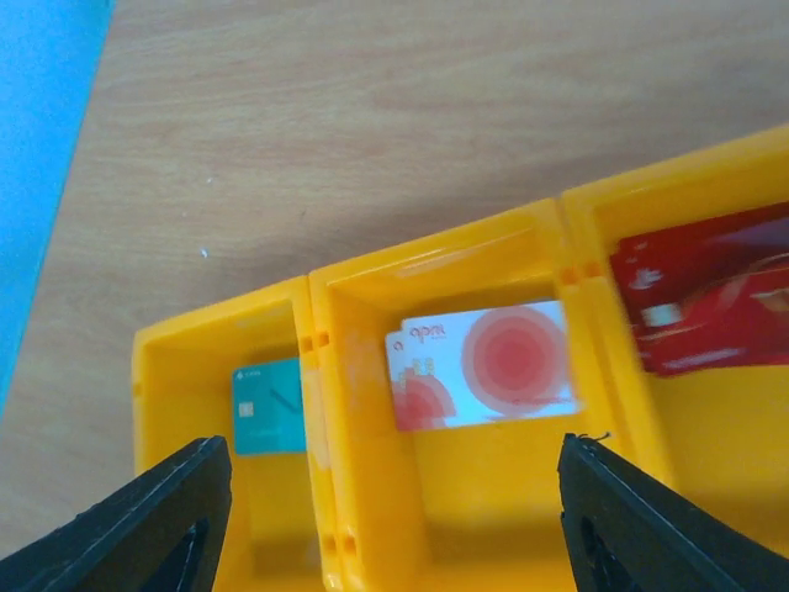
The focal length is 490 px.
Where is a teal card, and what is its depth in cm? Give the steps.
Pixel: (266, 389)
Edge pixels: (266, 364), (270, 453)
Size in pixels = sqrt((270 - 266)^2 + (453 - 364)^2) = 89 px
Real size: about 5.4 cm
Depth = focal length * real size / size in pixels = 490 * 5.4 / 89 = 29.7 cm
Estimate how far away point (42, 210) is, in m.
0.479
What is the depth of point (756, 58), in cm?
25.1
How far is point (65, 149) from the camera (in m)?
0.485
